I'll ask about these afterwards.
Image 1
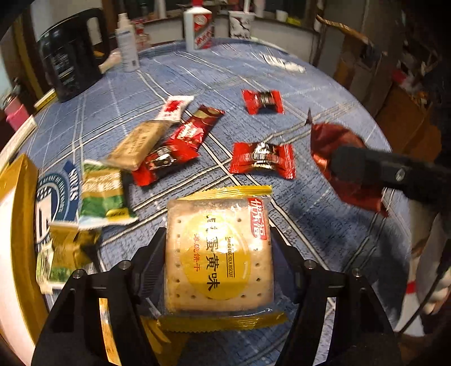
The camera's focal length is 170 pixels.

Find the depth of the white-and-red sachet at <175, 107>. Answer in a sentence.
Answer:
By my estimate, the white-and-red sachet at <175, 107> is 7.9 inches from the camera.
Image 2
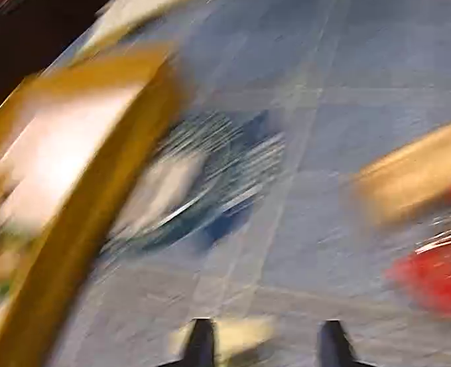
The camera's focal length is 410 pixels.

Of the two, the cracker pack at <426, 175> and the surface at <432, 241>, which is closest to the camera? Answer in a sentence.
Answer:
Depth-wise, of the cracker pack at <426, 175> and the surface at <432, 241>, the nearer is the surface at <432, 241>.
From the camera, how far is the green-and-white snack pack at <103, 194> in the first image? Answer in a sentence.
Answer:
The camera depth at the green-and-white snack pack at <103, 194> in the first image is 4.7 inches.
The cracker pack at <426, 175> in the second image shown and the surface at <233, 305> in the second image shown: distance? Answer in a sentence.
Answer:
The 3D distance between the cracker pack at <426, 175> in the second image shown and the surface at <233, 305> in the second image shown comes to 4.3 inches.
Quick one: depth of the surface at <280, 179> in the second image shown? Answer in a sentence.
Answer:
The distance from the camera to the surface at <280, 179> in the second image shown comes out to 8.8 inches.
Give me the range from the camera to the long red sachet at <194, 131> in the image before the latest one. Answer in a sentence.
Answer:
The long red sachet at <194, 131> in the image before the latest one sits 7.2 inches from the camera.
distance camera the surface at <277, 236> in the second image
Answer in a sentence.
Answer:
In camera coordinates, the surface at <277, 236> in the second image has a depth of 7.8 inches.
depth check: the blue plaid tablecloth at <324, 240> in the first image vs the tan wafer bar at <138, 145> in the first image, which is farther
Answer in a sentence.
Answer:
Measured from the camera, the farther of the blue plaid tablecloth at <324, 240> in the first image and the tan wafer bar at <138, 145> in the first image is the tan wafer bar.
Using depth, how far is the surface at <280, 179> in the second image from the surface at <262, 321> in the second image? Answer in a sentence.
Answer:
As the crow flies, the surface at <280, 179> in the second image to the surface at <262, 321> in the second image is 3.2 inches.
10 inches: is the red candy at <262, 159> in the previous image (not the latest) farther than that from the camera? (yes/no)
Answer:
no
